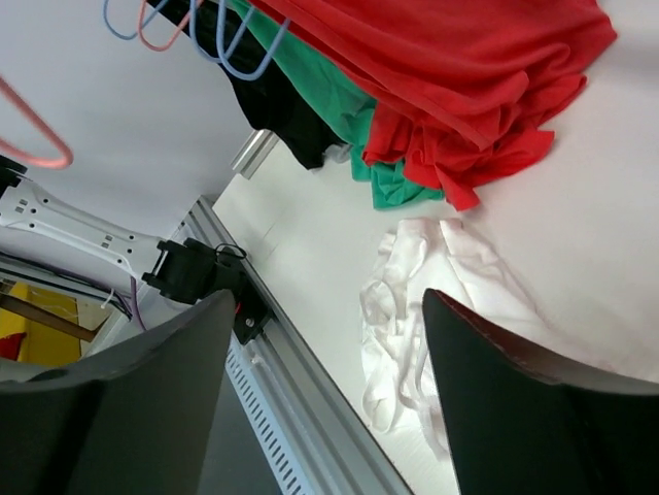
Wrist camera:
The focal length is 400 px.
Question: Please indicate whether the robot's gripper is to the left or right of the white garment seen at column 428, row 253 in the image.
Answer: Left.

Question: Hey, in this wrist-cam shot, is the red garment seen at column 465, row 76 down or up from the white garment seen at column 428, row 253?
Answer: Up.

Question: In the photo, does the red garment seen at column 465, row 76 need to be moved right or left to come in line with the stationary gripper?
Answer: Left.

